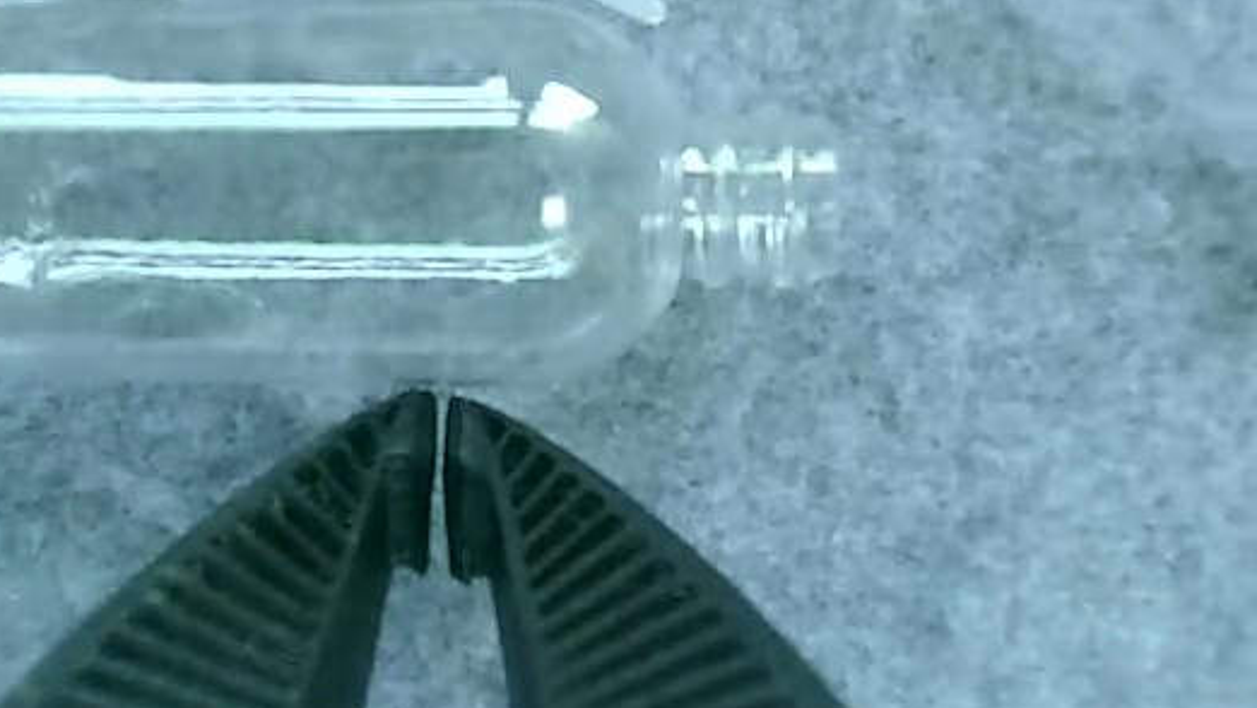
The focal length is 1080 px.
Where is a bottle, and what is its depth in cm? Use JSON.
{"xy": [61, 191], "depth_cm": 13.4}
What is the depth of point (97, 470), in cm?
13.5
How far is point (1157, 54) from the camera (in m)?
0.137
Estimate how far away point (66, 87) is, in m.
0.135
